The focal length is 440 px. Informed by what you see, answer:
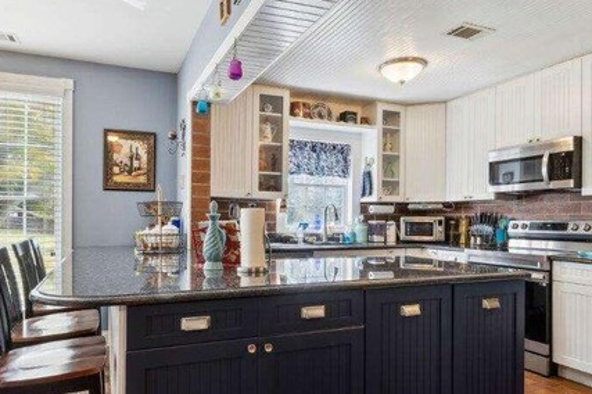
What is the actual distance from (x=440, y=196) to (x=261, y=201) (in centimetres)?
196

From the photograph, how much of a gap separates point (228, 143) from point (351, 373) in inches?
108

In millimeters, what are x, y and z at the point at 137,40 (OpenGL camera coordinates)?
(-1305, 1281, -3612)

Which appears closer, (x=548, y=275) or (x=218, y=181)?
(x=548, y=275)

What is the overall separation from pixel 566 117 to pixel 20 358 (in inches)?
158

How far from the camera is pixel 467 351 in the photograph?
6.90 feet

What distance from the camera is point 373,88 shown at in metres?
4.40

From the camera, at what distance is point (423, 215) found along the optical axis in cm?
527

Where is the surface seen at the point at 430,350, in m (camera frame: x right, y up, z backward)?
(0.62, -0.71, -2.01)

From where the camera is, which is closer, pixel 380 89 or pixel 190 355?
pixel 190 355

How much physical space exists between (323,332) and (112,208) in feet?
9.96

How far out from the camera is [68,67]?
13.3 feet

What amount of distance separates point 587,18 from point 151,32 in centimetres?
304

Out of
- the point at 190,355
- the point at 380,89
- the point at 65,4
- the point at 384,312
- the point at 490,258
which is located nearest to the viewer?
the point at 190,355

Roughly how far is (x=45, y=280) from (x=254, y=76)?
204 cm

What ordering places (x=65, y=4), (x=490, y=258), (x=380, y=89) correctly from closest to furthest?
(x=65, y=4) < (x=490, y=258) < (x=380, y=89)

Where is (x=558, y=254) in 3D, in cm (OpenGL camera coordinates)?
(198, -44, -337)

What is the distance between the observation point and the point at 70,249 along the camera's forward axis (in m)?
3.95

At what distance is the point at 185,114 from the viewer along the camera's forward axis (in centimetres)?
387

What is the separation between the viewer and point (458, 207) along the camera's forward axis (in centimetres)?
501

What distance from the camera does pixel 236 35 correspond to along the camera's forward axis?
2.43 meters

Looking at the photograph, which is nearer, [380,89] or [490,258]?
[490,258]

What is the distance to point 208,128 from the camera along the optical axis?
12.1 ft
